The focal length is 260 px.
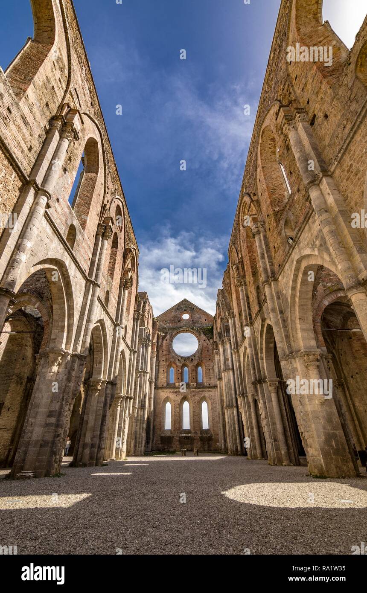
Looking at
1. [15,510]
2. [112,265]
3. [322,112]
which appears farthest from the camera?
[112,265]

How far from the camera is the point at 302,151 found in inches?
332

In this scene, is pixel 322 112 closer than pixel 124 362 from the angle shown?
Yes

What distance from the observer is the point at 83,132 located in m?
11.3

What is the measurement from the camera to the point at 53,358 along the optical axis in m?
8.63

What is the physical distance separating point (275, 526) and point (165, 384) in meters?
27.7

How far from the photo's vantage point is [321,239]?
24.8 ft

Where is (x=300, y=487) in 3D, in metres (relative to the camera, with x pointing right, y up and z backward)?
(2.61, -4.28, -5.86)

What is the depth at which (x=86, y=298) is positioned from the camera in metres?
10.9

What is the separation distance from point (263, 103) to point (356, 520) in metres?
16.3

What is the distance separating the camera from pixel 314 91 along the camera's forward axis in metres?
8.55

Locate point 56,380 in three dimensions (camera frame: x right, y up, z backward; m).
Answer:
(-4.11, -2.72, -8.46)

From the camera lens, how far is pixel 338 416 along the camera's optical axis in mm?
8016

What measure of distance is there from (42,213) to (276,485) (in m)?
9.05

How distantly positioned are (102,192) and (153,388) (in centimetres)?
2017

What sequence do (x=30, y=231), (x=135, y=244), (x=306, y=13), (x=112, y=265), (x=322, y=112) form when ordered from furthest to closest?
(x=135, y=244), (x=112, y=265), (x=306, y=13), (x=322, y=112), (x=30, y=231)

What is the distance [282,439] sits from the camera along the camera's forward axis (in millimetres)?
11305

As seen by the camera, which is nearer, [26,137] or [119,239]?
[26,137]

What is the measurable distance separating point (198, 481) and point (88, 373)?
325 inches

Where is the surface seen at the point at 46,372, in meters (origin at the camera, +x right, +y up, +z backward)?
(-4.41, -2.44, -8.46)

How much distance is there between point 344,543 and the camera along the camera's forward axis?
9.04 ft

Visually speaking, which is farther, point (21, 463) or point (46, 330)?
point (46, 330)

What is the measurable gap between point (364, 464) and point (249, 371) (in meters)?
7.34
